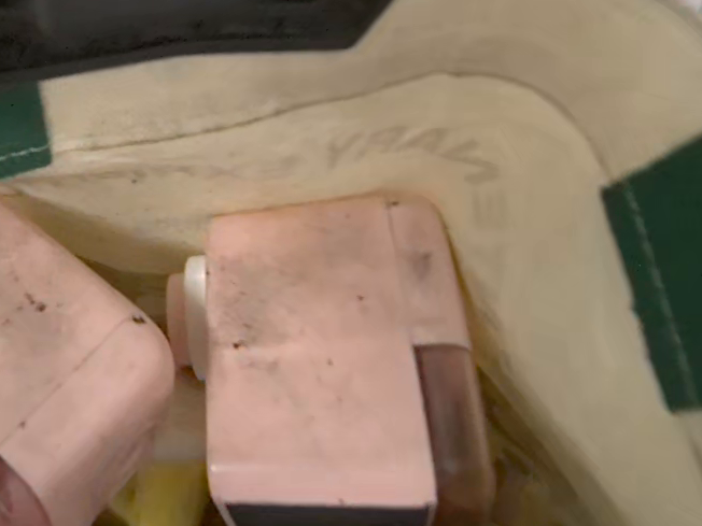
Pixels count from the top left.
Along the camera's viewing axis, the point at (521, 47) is 6.2in out.
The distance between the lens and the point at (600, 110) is 6.3in.
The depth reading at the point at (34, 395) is 5.4in.
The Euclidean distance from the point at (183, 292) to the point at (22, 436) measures 2.7in.
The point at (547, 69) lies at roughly 6.3in from the camera.
